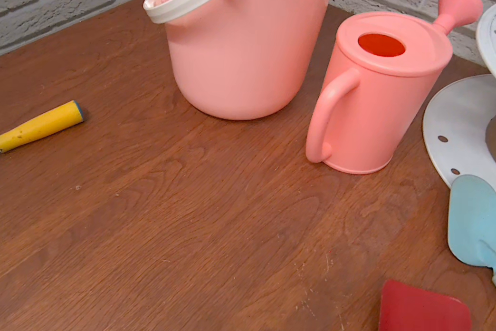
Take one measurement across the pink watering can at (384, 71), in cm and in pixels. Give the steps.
Actual span ≈ 9.2 cm
Opposite edges: (336, 41), (425, 97)
Span in pixels = √((425 − 336)² + (97 − 41)²) = 105 px
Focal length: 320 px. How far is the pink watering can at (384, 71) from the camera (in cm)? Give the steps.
Depth = focal length × actual span ÷ span in pixels = 320 × 9.2 ÷ 105 = 28.0 cm
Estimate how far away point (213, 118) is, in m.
0.401
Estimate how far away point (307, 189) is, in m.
0.336
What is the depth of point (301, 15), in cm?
29.5
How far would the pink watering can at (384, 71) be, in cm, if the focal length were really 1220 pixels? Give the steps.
Depth = focal length × actual span ÷ span in pixels = 1220 × 9.2 ÷ 105 = 106.9 cm
